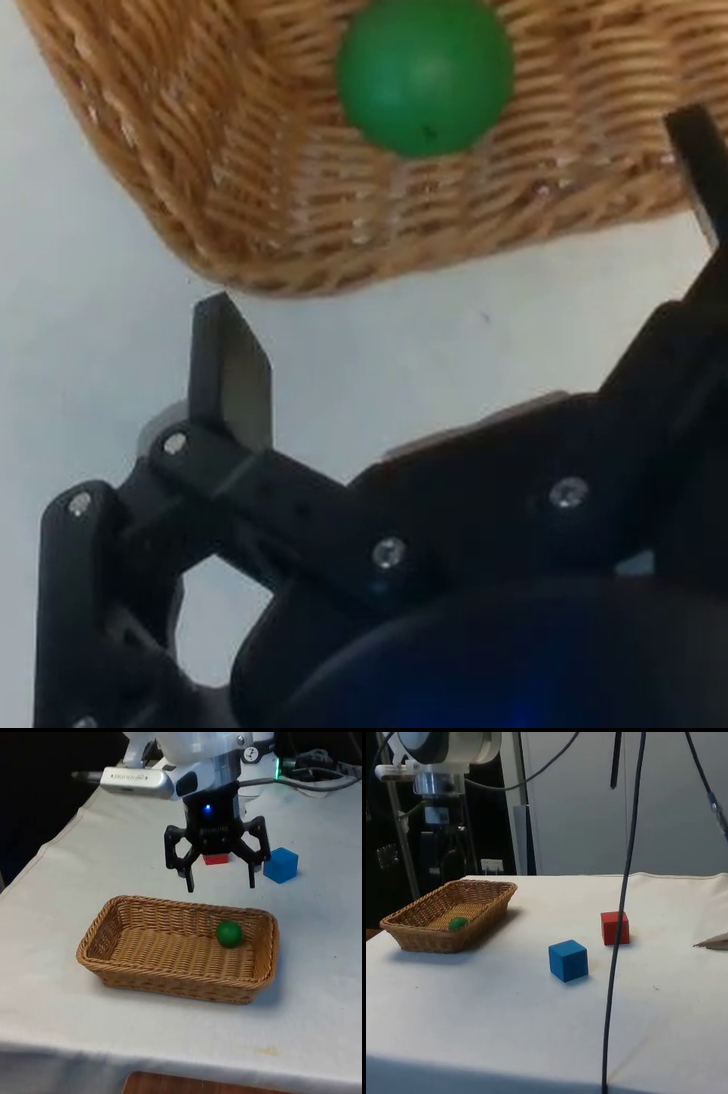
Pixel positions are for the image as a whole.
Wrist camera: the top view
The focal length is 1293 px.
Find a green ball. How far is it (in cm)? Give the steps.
Location: (423, 67)
Endpoints: (346, 30), (503, 107)
Span in pixels = √((503 - 346)² + (107 - 30)²) = 175 px
Real span ≈ 4.3 cm
Distance from the camera = focal length × real span / span in pixels = 1293 × 4.3 / 175 = 31.8 cm
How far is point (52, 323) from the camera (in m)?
0.446
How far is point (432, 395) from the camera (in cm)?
45.0
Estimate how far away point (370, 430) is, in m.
0.465
